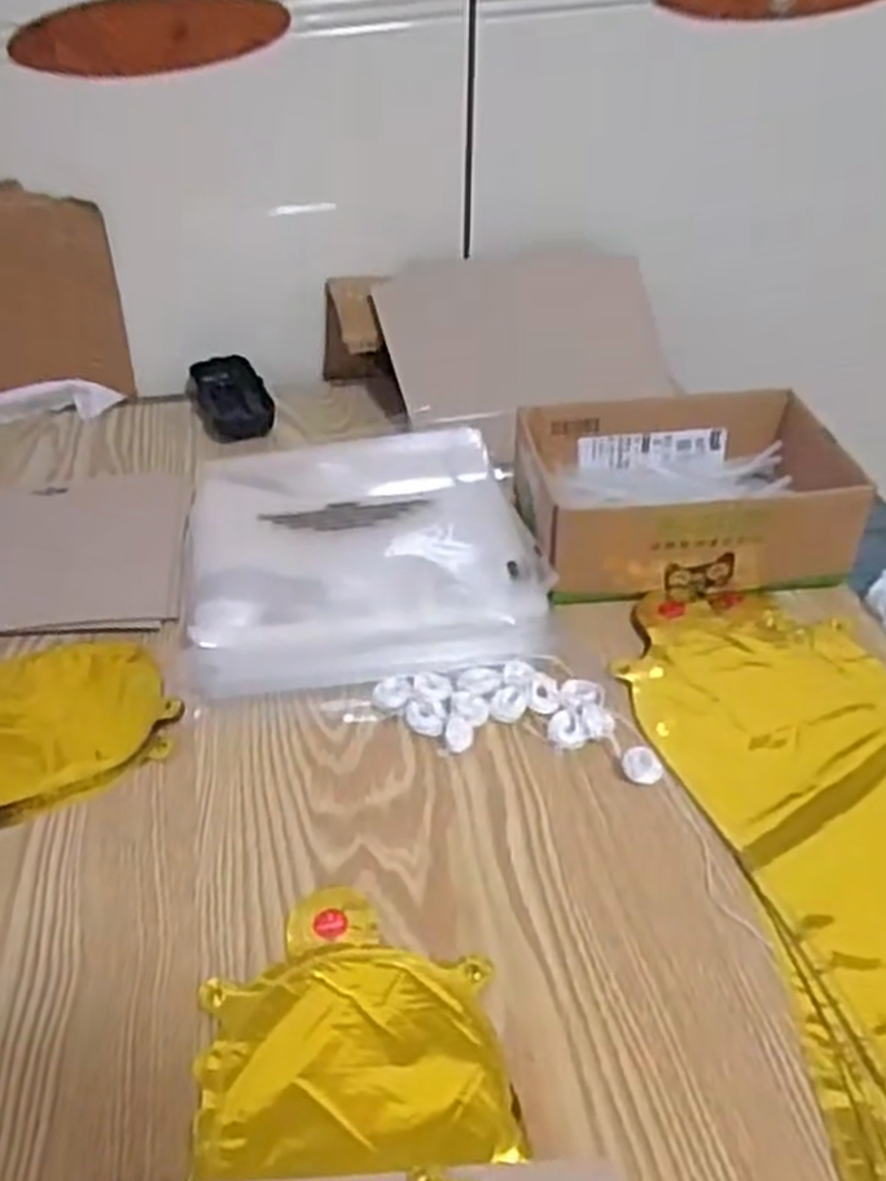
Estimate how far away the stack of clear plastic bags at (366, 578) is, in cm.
66.2
